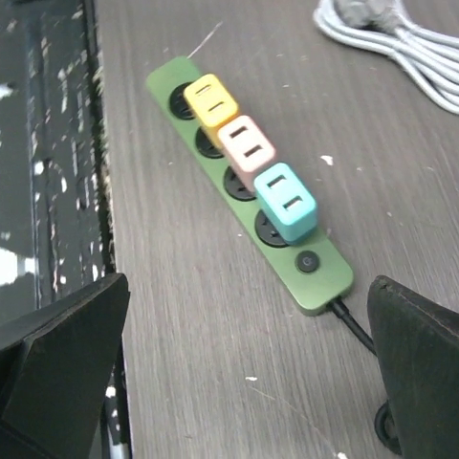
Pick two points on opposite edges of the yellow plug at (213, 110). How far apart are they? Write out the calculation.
Physical size ~ 2.8 cm
Endpoints: (198, 121), (232, 98)
Size in pixels = sqrt((232 - 198)**2 + (121 - 98)**2) = 41 px
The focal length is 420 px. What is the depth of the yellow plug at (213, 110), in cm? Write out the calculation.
Depth = focal length * physical size / size in pixels = 420 * 2.8 / 41 = 28.7 cm
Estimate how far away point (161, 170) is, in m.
0.365
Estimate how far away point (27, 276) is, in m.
0.350
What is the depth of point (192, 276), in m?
0.332
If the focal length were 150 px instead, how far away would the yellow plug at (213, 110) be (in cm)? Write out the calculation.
Depth = focal length * physical size / size in pixels = 150 * 2.8 / 41 = 10.2 cm
